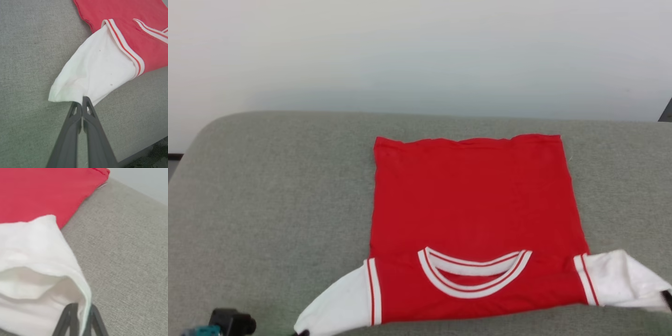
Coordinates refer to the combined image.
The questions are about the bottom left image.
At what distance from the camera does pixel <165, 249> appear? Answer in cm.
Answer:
30.7 cm
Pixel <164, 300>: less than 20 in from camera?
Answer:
Yes
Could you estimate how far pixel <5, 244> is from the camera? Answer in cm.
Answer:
12.3 cm
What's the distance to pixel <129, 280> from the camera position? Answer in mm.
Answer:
250 mm
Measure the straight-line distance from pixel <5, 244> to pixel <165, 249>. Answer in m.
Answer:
0.230 m
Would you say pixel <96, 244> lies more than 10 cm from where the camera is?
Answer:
Yes
